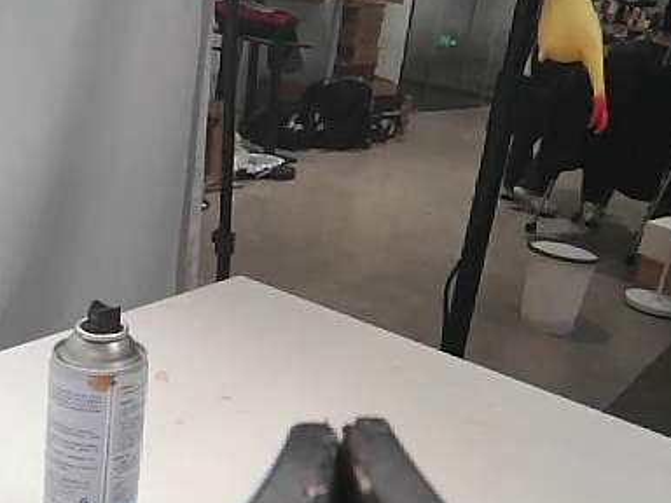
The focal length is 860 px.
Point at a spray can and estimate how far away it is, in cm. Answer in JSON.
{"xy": [98, 365], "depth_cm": 52.6}
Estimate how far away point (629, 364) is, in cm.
331.1
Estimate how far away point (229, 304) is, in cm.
102.3
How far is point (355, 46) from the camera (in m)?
5.559
